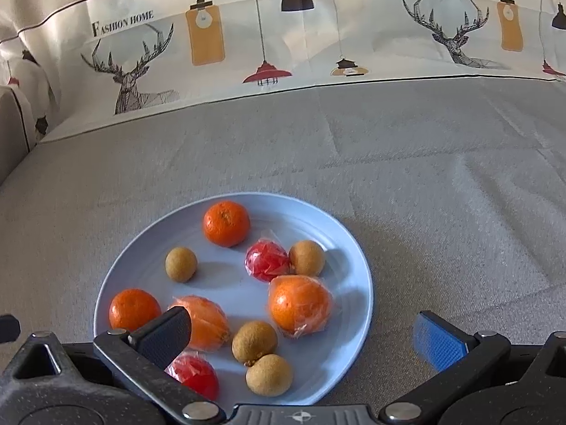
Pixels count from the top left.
Input: From the camera's point of view, which is nearer: the fruit or the blue plate?
Output: the fruit
Input: Along the viewing direction, how far away is the deer-print sheet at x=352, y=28? (in cm) No need to be exact. Write numbers in words.
Output: fifty-four centimetres
Input: width of the fruit? (in cm) No need to be exact. Write numbers in words.
Output: four centimetres
Input: Which is the closer of the two, the wrapped orange or the grey cloth?
Output: the wrapped orange
Input: Report the point-to-point distance between the fruit at x=299, y=304 and the wrapped orange at x=207, y=322. (in cm) No need to be exact. Write numbers in words.
Output: six centimetres
